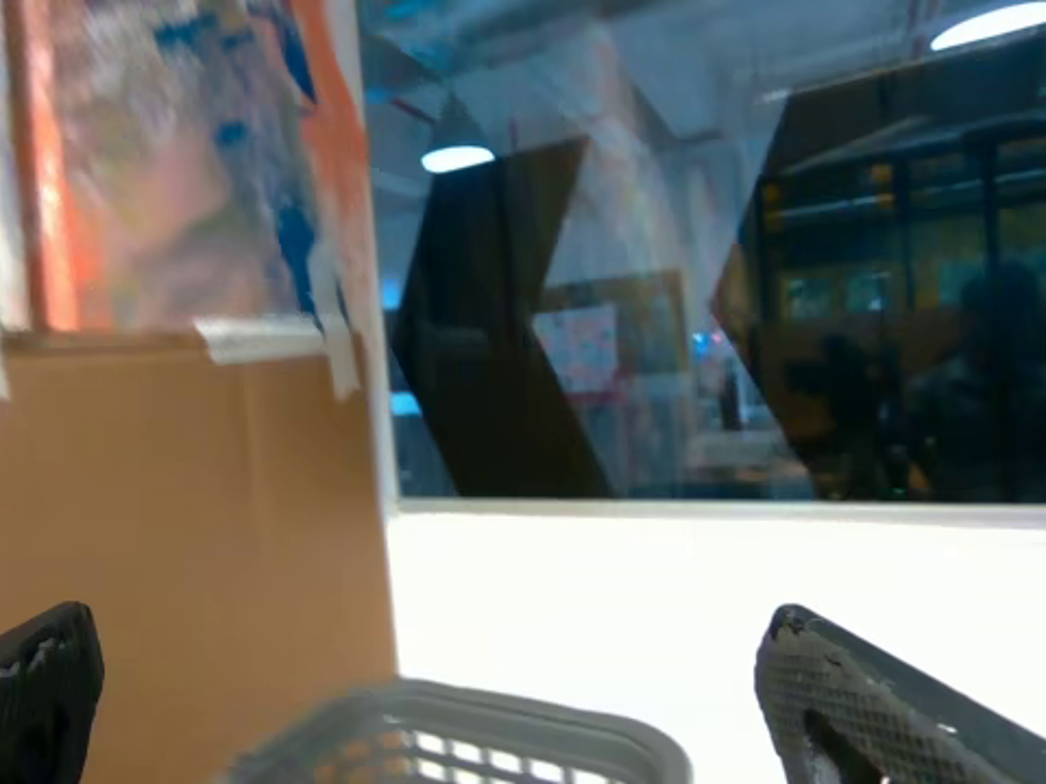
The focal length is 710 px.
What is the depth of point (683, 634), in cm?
76.2
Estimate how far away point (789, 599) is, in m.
0.706
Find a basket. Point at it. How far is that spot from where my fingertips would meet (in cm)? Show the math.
Where the fingertips would meet: pixel (417, 643), depth ≈ 9.5 cm
Basket: pixel (415, 730), depth ≈ 60.5 cm
Forward = object depth − fingertip depth = 60.5 − 9.5 = 51.0 cm
Right of the fingertips ≈ -0.7 cm
Down from the fingertips ≈ 25.6 cm
Straight-line distance = √(forward² + right² + down²) = √(51.0² + (-0.7)² + 25.6²) = 57.1 cm
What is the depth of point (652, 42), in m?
0.766
